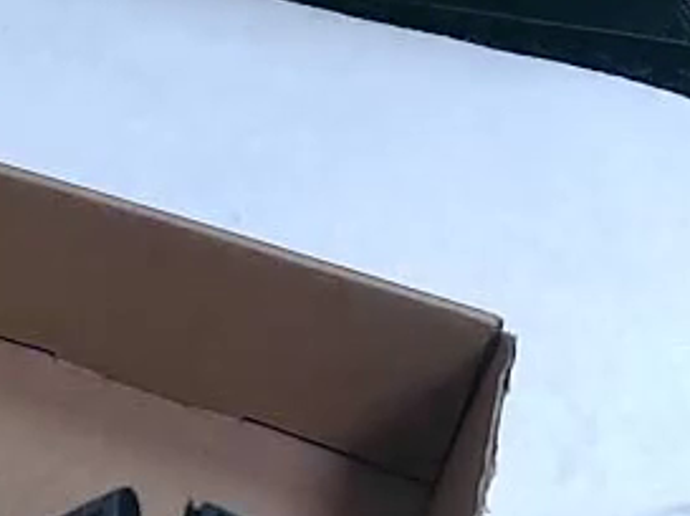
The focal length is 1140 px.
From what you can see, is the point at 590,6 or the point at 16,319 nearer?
the point at 16,319

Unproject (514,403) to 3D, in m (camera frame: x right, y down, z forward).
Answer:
(0.044, 0.038, 0.305)

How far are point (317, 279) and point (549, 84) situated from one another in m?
0.226

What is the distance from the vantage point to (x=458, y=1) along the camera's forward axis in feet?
2.082

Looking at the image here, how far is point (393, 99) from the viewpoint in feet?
1.355

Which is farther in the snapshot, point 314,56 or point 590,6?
point 590,6

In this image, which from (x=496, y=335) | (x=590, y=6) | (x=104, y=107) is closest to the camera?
(x=496, y=335)

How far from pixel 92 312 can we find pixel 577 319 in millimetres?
145

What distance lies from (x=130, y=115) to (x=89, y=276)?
0.420 ft

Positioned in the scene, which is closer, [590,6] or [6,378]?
[6,378]

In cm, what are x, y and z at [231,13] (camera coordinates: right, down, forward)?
(-4.4, -9.3, 44.0)

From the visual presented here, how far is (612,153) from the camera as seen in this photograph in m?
0.413

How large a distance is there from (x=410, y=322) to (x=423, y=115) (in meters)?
0.179

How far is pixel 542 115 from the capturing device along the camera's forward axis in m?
0.424

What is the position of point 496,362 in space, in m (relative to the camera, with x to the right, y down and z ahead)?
(0.031, 0.021, 0.235)

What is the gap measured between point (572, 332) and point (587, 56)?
1.100 ft

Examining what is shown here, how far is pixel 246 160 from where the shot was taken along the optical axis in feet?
1.206

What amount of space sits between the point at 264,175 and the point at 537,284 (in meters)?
0.090

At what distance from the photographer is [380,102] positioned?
1.345ft

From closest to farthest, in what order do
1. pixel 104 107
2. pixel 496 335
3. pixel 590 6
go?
pixel 496 335, pixel 104 107, pixel 590 6

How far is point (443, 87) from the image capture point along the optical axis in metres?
0.426

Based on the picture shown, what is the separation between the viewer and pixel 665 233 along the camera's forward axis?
380 millimetres

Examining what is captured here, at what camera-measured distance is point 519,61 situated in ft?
1.481
